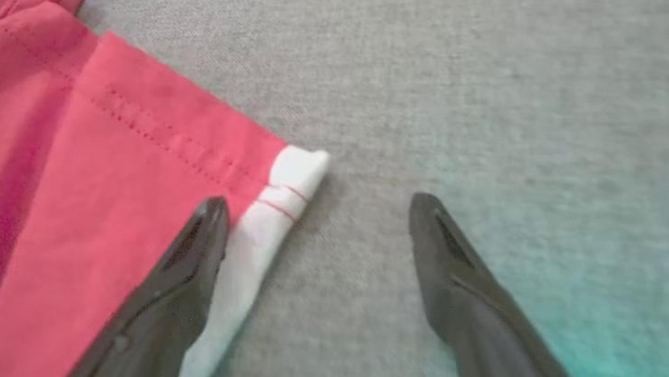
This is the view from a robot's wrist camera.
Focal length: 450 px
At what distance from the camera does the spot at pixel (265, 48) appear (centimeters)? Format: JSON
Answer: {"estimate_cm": 13.4}
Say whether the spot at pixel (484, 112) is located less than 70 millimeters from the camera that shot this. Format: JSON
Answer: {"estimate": false}
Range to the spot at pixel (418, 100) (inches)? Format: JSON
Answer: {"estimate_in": 4.4}
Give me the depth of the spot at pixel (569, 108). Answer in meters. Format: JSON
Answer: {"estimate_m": 0.100}
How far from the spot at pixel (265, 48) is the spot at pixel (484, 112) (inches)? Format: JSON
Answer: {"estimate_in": 2.6}
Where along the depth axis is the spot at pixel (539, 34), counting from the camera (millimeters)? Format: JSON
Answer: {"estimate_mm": 111}
